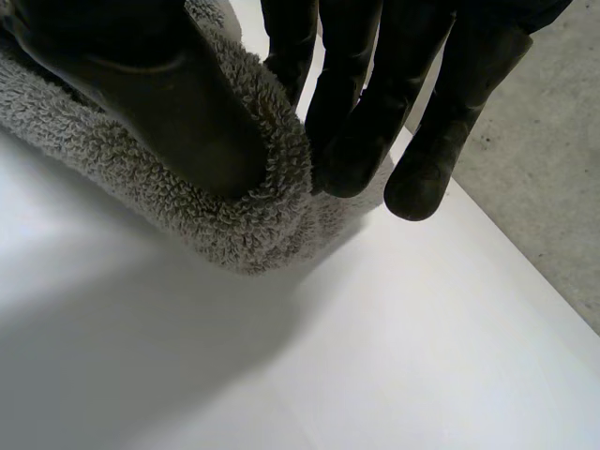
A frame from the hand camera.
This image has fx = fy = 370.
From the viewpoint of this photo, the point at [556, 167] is 53.3cm away.
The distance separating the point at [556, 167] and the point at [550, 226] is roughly 9.2cm.
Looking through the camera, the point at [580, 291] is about 56.4cm away.
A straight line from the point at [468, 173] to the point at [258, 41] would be 39.2cm long.
